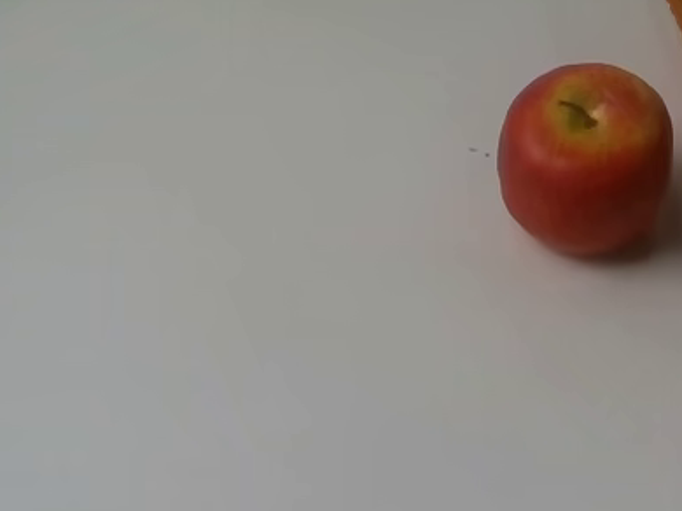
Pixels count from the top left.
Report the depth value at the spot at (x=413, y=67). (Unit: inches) Estimated at 23.8 in.
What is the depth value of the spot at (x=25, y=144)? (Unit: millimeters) About 586 mm.
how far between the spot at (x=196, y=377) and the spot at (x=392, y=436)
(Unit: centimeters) I get 9.2 cm.
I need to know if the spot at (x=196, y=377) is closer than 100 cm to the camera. yes
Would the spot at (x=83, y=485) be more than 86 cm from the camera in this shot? no
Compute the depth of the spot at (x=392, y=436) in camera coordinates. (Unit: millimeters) Maybe 439 mm.
